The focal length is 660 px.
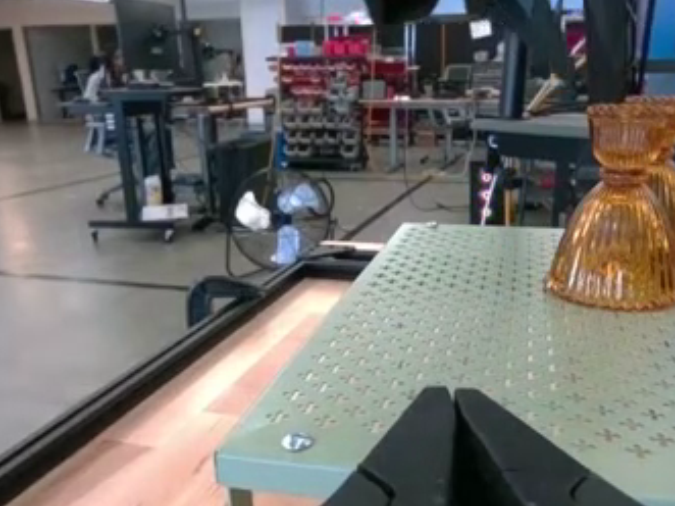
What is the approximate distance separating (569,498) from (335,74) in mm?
4175

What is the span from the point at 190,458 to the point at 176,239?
3.071 metres

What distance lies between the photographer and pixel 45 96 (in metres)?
4.752

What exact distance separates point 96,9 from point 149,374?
4.603m

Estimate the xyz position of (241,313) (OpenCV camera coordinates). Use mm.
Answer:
(-78, 51, 555)

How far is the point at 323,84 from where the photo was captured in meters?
4.094

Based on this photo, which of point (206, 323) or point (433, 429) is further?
point (206, 323)

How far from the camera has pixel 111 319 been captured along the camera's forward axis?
2.526 m

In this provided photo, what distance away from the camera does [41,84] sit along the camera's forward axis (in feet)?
15.505

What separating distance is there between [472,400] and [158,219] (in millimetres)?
3498

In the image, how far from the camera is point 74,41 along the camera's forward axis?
461.1 centimetres

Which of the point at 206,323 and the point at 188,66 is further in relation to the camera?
the point at 188,66

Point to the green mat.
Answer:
(612, 386)

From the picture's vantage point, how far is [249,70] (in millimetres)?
4221

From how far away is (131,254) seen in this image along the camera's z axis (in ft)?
10.511

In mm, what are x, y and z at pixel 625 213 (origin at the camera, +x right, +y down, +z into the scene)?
(127, -18, 283)

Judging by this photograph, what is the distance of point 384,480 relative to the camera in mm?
71
